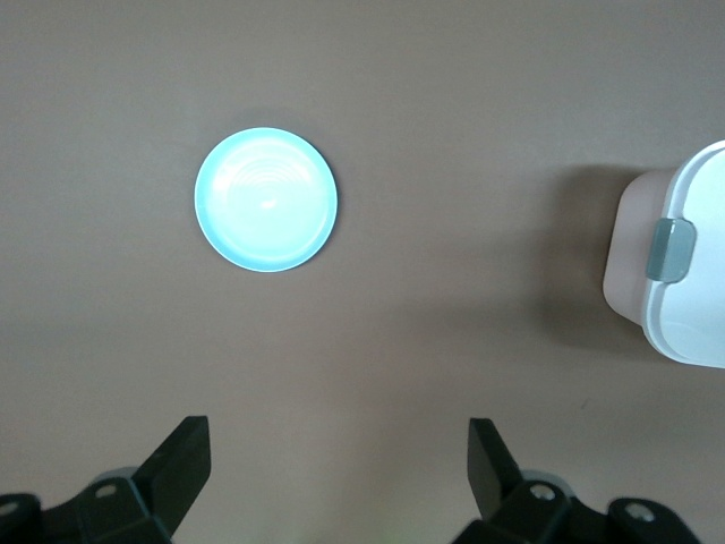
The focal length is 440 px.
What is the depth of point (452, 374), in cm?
62.7
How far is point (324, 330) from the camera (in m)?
0.614
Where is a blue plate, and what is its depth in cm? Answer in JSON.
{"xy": [265, 195], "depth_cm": 57.6}
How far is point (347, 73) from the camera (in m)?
0.557
